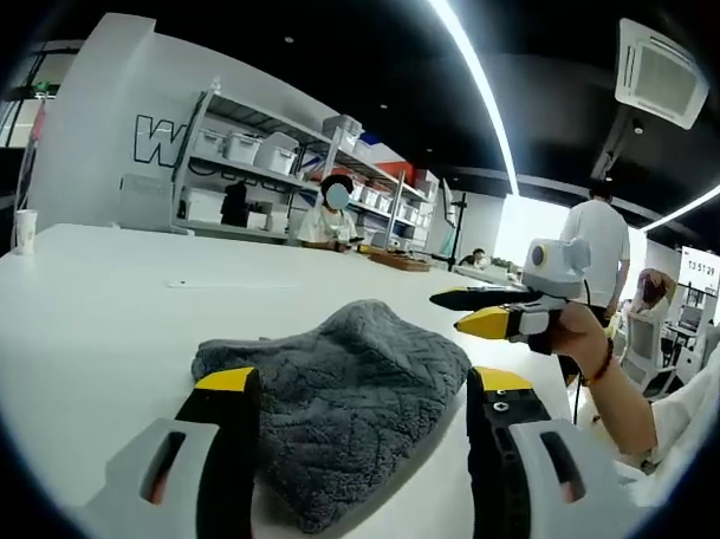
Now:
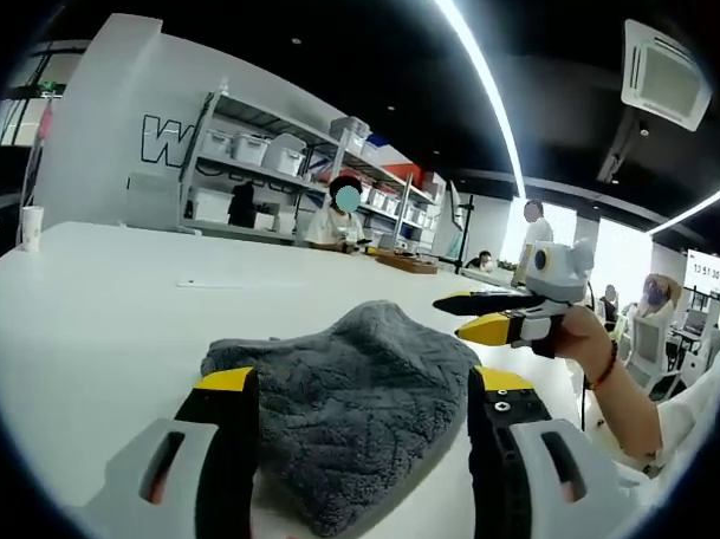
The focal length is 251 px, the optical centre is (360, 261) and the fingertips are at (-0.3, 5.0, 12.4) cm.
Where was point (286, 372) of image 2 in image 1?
[273, 372]
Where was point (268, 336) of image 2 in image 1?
[258, 336]
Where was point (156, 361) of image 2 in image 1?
[149, 362]
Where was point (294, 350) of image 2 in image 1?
[281, 350]
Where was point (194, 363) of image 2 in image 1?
[185, 364]
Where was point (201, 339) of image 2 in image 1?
[190, 340]
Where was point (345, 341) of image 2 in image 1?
[332, 340]
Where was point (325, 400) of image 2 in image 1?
[311, 399]
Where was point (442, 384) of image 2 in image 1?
[429, 384]
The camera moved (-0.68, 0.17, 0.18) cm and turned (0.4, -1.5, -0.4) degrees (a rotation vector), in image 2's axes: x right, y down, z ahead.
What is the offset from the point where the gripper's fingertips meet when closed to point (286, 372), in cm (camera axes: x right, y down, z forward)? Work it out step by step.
Match in image 1: (273, 372)
Lens distortion: too large to triangulate
Estimated depth ~ 15.9 cm
Right of the camera ~ -5.2 cm
Down from the camera ~ 7.9 cm
From the fingertips = (right, down, depth) - fingertips = (-5.2, 7.9, 15.9) - (-0.3, 5.0, 12.4) = (-4.9, 2.9, 3.5) cm
Between the fingers? no
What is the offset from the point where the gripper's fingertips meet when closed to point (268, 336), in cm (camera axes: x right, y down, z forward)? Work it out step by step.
Match in image 1: (258, 336)
Lens distortion: small
Corrected for the turn = (258, 336) rotated by (-0.4, 1.5, 0.4) degrees = (265, 336)
Disparity in x = 265 - 268 = -3 px, too small to triangulate
Estimated depth ~ 28.5 cm
Right of the camera ~ -11.2 cm
Down from the camera ~ 9.2 cm
From the fingertips = (right, down, depth) - fingertips = (-11.2, 9.2, 28.5) - (-0.3, 5.0, 12.4) = (-10.9, 4.2, 16.1) cm
Between the fingers? no
